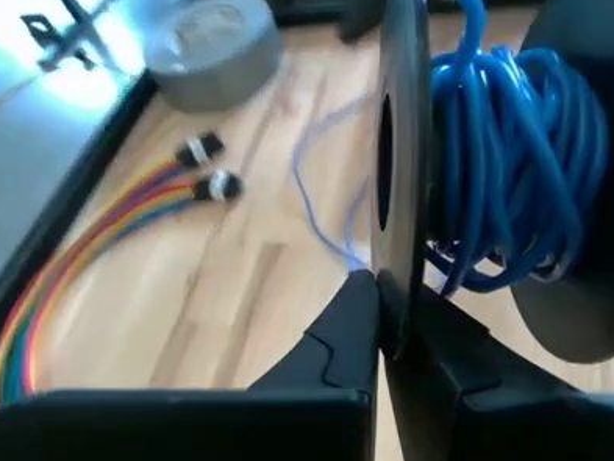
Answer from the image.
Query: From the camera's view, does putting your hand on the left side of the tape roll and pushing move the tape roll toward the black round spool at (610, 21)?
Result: Yes
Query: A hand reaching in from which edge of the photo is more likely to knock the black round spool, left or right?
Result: Right
